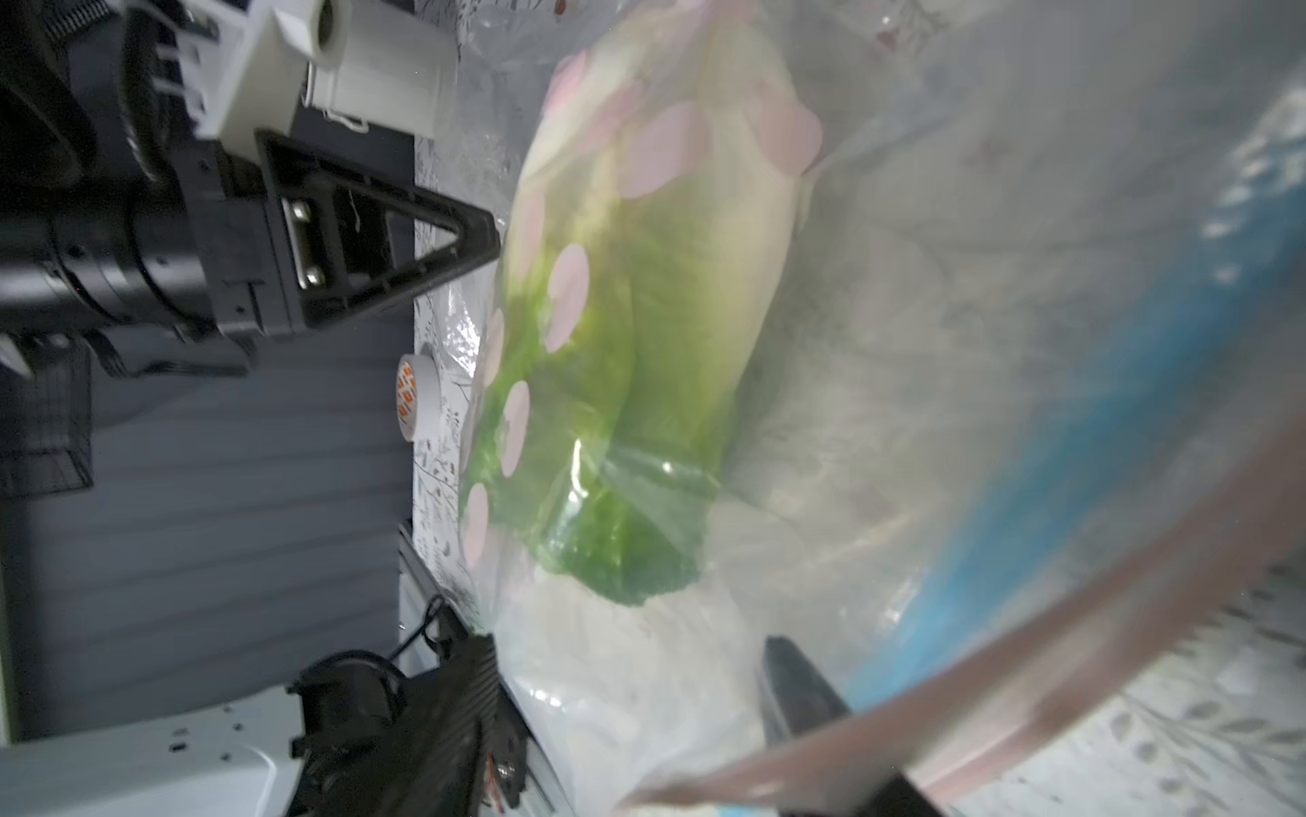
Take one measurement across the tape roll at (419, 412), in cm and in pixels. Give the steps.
Actual size ≈ 8.7 cm
Edges: (415, 355), (421, 439)
Apparent size = √((421 − 415)² + (439 − 355)²) = 84 px
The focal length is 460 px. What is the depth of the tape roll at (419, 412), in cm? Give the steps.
Depth = focal length × actual size / apparent size = 460 × 8.7 / 84 = 47.6 cm
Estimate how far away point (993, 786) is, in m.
0.13
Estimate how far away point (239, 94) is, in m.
0.16
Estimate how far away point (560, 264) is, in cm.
12.6
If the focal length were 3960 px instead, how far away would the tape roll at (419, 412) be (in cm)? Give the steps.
Depth = focal length × actual size / apparent size = 3960 × 8.7 / 84 = 410.1 cm
